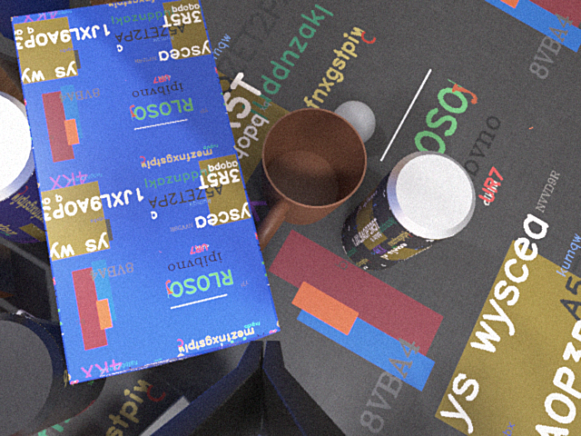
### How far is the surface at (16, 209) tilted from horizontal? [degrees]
90

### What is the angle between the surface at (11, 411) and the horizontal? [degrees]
0

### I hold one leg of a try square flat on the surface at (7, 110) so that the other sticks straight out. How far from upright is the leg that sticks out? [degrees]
0

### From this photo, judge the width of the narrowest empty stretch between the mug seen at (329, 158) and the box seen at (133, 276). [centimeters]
0.7

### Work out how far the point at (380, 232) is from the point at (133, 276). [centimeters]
17.8

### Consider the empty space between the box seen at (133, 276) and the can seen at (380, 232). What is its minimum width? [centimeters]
8.6

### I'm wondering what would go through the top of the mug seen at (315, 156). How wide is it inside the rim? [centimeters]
7.0

